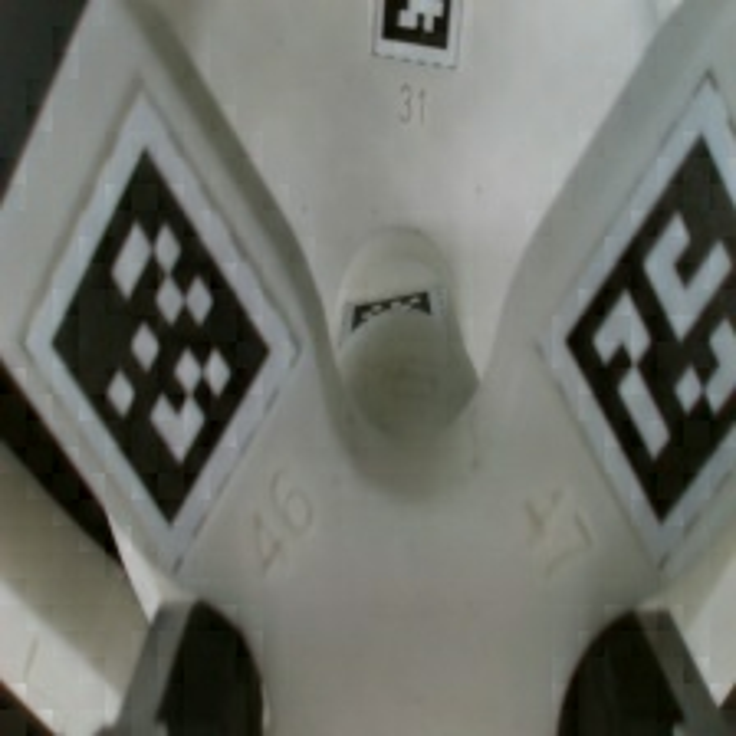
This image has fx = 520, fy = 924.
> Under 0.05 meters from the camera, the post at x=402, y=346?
No
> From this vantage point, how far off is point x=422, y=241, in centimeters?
14.4 centimeters
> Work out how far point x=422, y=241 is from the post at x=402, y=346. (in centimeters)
4.0 centimeters
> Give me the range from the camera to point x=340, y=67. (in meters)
0.137 meters
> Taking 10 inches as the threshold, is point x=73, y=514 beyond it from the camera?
No
